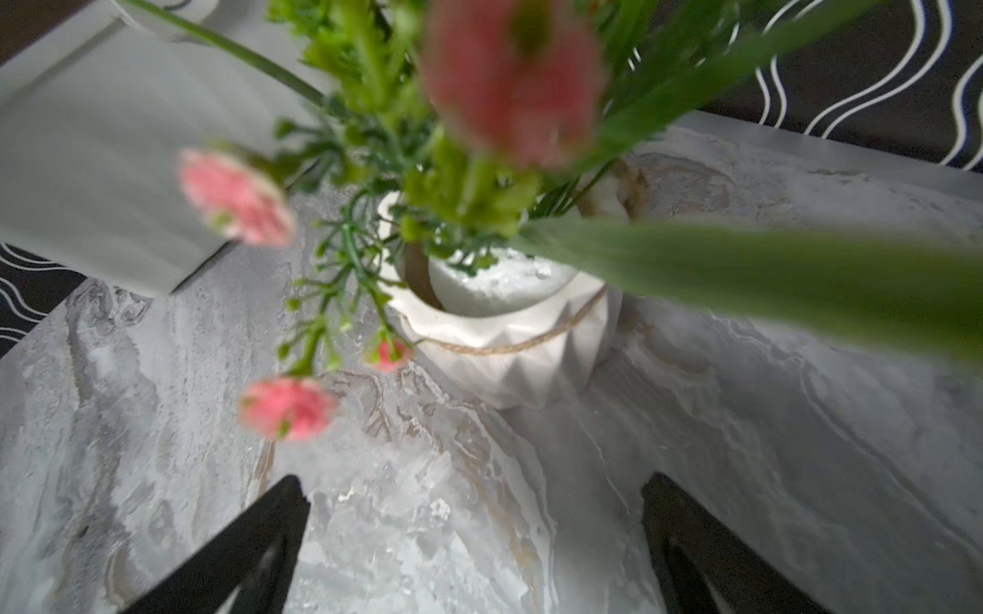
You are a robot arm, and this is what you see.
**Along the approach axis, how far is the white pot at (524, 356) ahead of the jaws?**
2.1 centimetres

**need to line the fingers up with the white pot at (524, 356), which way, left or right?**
Right

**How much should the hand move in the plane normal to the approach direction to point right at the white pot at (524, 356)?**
1.2 centimetres to the right, then 2.9 centimetres up

